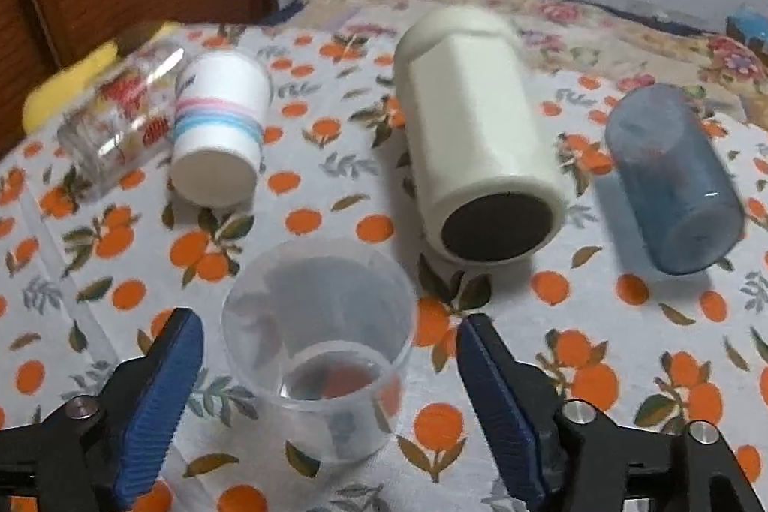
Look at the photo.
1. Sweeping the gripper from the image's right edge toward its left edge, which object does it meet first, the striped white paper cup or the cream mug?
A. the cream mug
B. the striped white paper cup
A.
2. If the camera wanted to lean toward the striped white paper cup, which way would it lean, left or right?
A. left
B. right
A.
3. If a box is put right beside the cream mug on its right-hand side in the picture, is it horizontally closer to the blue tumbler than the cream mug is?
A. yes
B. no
A.
